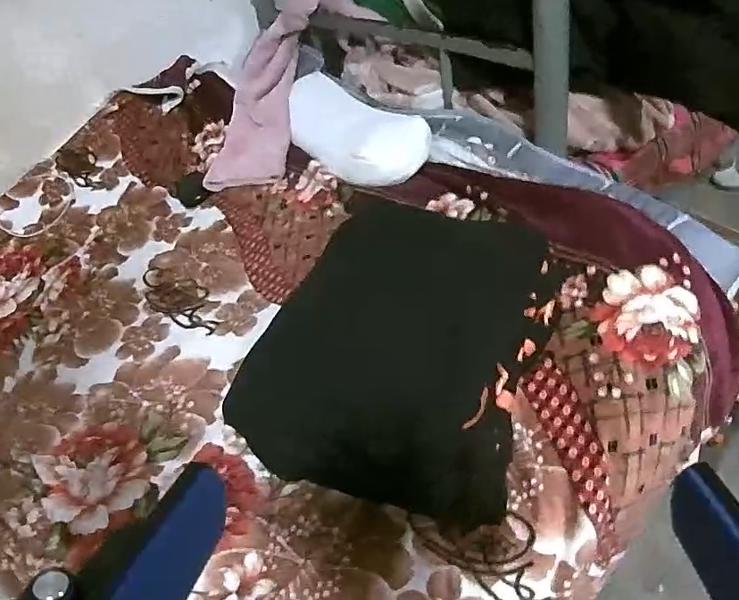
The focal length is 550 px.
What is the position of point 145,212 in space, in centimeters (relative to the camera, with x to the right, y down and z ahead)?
(-43.5, -16.7, 98.3)

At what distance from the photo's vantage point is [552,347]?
532mm

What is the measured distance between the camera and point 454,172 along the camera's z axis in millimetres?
788

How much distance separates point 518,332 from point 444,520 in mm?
185

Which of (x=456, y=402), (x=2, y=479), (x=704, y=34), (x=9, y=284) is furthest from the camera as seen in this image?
(x=9, y=284)

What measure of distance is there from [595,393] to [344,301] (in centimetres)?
26.5

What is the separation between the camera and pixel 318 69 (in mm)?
1082

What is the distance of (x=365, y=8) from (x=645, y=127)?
0.613 metres

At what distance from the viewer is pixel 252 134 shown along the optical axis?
3.365ft

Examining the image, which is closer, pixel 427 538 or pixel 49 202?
pixel 427 538

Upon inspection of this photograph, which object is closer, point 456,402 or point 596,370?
point 456,402

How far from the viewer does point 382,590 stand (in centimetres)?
43.1

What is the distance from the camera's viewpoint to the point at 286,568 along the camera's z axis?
0.464 metres

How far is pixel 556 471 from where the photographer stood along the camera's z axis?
467 mm

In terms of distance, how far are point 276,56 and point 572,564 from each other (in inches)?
41.39

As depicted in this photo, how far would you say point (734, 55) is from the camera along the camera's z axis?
0.483 meters

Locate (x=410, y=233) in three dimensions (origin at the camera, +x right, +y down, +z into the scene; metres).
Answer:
(0.043, -0.072, 0.582)

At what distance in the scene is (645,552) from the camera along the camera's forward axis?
0.870 m

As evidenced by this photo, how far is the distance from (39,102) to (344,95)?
73.7cm

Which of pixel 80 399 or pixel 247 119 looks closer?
pixel 80 399

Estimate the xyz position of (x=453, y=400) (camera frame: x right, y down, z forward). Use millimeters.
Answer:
(68, 82, 436)

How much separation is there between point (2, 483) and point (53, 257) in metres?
0.494

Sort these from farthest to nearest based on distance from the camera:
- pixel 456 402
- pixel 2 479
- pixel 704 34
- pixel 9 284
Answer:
1. pixel 9 284
2. pixel 2 479
3. pixel 704 34
4. pixel 456 402
